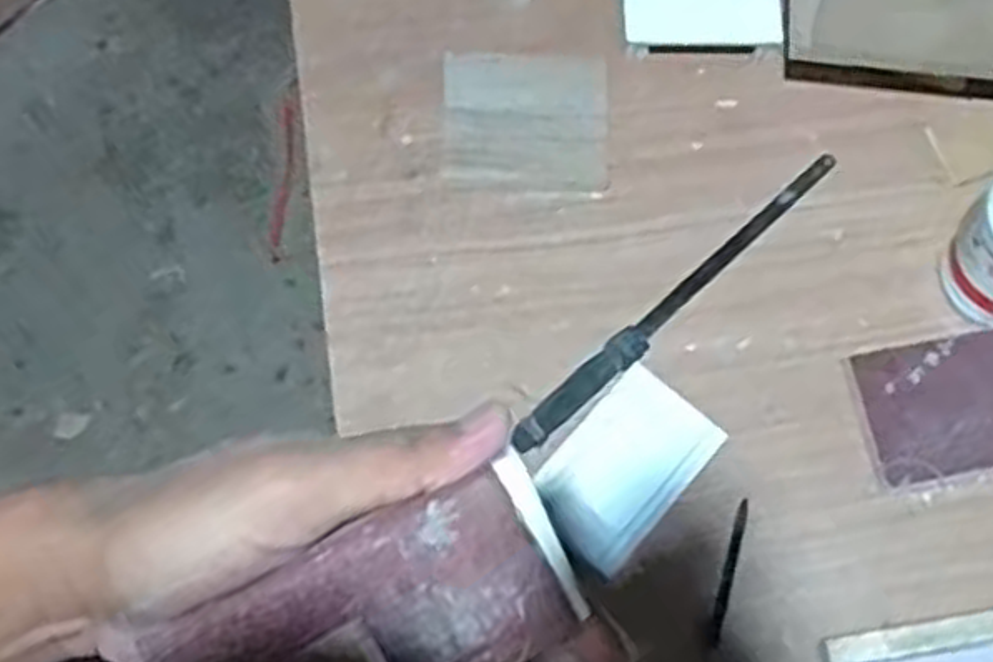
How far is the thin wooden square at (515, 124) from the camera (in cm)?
80.8
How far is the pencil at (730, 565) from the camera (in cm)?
72.0
